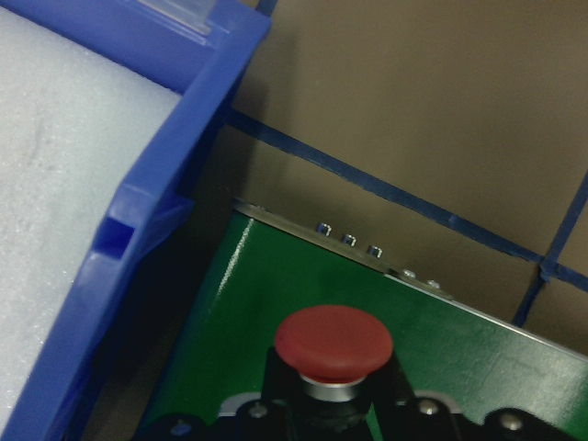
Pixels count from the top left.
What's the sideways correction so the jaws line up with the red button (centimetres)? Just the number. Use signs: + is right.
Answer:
+0.1
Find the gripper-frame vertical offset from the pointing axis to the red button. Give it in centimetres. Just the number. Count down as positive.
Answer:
-1.8
